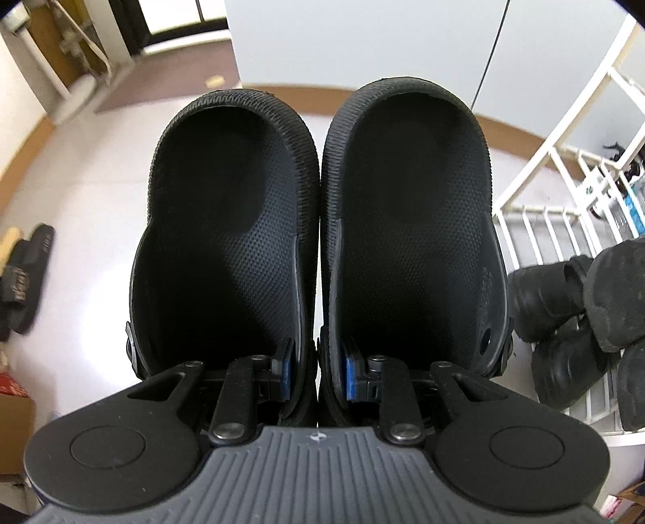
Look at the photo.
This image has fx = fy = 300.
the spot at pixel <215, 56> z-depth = 90.1 centimetres.
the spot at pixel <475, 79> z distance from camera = 42.3 centimetres.
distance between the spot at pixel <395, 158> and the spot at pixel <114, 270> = 67.6 centimetres.
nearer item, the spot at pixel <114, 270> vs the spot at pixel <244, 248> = The spot at pixel <244, 248>.
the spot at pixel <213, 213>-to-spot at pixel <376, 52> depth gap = 29.2 centimetres.
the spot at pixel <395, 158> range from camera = 12.4 centimetres.
